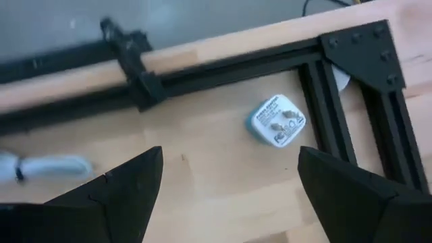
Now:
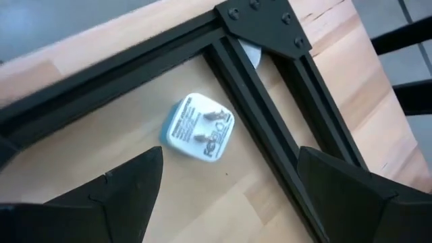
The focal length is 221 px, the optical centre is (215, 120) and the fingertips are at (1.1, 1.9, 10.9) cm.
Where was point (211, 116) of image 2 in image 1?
[288, 114]
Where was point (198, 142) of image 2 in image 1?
[272, 129]
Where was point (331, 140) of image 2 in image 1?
[397, 167]
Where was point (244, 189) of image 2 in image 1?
[297, 186]
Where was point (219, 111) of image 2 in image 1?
[295, 112]
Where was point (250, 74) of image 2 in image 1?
[332, 95]
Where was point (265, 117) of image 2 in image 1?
[334, 132]
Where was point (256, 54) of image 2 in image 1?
[344, 80]
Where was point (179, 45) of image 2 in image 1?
[279, 59]
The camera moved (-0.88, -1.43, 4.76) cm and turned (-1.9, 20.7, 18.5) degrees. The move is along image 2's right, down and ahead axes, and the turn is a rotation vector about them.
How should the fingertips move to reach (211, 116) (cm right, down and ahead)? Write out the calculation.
In image 1: (288, 114)
Lens distortion: small
With the camera's turn undone = (288, 114) rotated by (1.9, -20.7, -18.5) degrees = (201, 98)
Parallax in y = 98 - 116 = -18 px
Pixels from centre = 98 - 120 = -22 px
Depth = (focal length * move down - pixels from centre * move ahead) / parallax = (221 * (-1.43) - (-22) * 4.76) / (-18) = (-316.03 - (-104.72)) / (-18) = -211.31 / (-18) = 11.7 cm
Right of the camera = (x - centre x) * depth / focal length = (211 - 215) * 11.7 / 221 = -0.2 cm
Down from the camera = (y - centre y) * depth / focal length = (116 - 120) * 11.7 / 221 = -0.2 cm
Offset = (right, down, depth) - fingertips = (-0.2, -0.2, 11.7) - (1.1, 1.9, 10.9) = (-1.3, -2.1, 0.8) cm
If I closed now, would that point be between the fingertips? maybe
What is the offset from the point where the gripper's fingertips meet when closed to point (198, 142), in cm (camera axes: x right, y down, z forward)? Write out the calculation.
In image 1: (272, 129)
Lens distortion: small
With the camera's turn undone = (272, 129) rotated by (1.9, -20.7, -18.5) degrees = (191, 116)
Parallax in y = 116 - 142 = -26 px
Pixels from centre = 116 - 120 = -4 px
Depth = (focal length * move down - pixels from centre * move ahead) / parallax = (221 * (-1.43) - (-4) * 4.76) / (-26) = (-316.03 - (-19.04)) / (-26) = -296.99 / (-26) = 11.4 cm
Right of the camera = (x - centre x) * depth / focal length = (198 - 215) * 11.4 / 221 = -0.9 cm
Down from the camera = (y - centre y) * depth / focal length = (142 - 120) * 11.4 / 221 = 1.1 cm
Offset = (right, down, depth) - fingertips = (-0.9, 1.1, 11.4) - (1.1, 1.9, 10.9) = (-2.0, -0.8, 0.5) cm
If I closed now, would that point be between the fingertips? maybe
